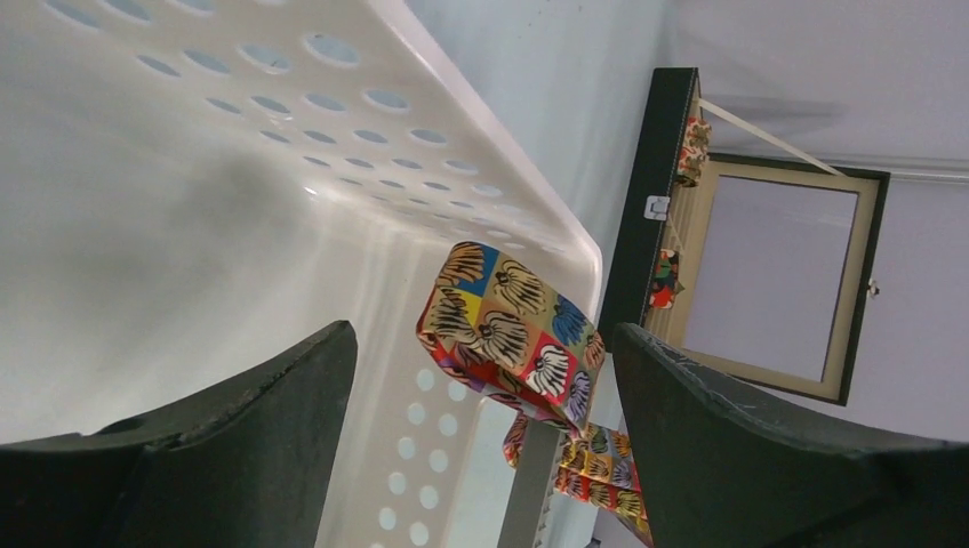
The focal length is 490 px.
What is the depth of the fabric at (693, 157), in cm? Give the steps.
Actual size ≈ 7.7 cm
Opposite edges: (687, 186), (702, 119)
Apparent size = √((702 − 687)² + (186 − 119)²) = 69 px
Distance = focal length × actual size ÷ apparent size = 490 × 7.7 ÷ 69 = 54.7 cm
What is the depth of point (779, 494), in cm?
6.5
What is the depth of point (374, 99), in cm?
9.2
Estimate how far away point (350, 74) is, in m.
0.085
